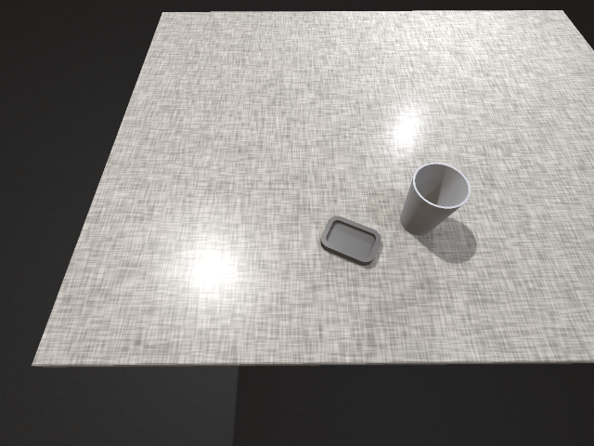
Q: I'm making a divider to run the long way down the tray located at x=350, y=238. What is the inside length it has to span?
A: 7 cm.
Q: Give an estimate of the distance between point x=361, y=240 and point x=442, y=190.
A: 15 cm.
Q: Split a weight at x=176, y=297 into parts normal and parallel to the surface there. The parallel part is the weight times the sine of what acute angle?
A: 0°.
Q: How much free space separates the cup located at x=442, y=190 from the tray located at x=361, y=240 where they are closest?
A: 5 cm.
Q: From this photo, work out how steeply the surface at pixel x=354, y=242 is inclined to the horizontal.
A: 0°.
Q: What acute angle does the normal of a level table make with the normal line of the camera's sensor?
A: 29°.
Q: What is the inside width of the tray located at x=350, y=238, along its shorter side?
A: 5 cm.
